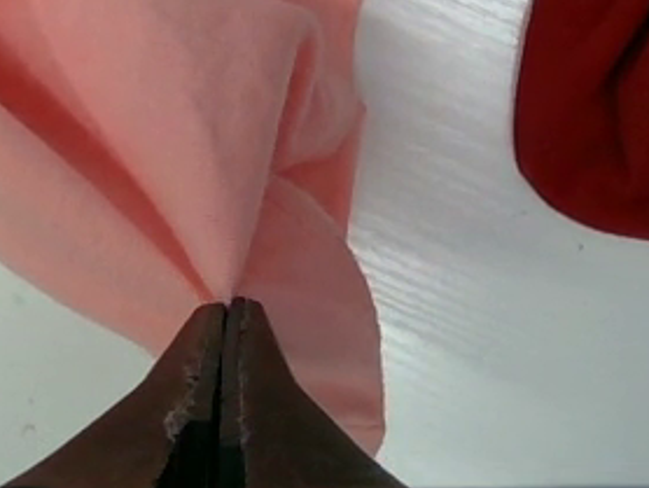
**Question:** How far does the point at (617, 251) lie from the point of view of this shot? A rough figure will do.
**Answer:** 27 cm.

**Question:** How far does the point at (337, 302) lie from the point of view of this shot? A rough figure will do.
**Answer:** 18 cm.

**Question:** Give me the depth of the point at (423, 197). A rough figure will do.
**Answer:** 26 cm.

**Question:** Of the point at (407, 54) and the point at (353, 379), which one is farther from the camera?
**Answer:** The point at (407, 54).

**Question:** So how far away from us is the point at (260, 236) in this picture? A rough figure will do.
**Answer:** 17 cm.

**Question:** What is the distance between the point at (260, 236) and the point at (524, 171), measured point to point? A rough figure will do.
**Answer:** 11 cm.

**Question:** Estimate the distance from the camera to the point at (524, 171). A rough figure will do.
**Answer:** 26 cm.

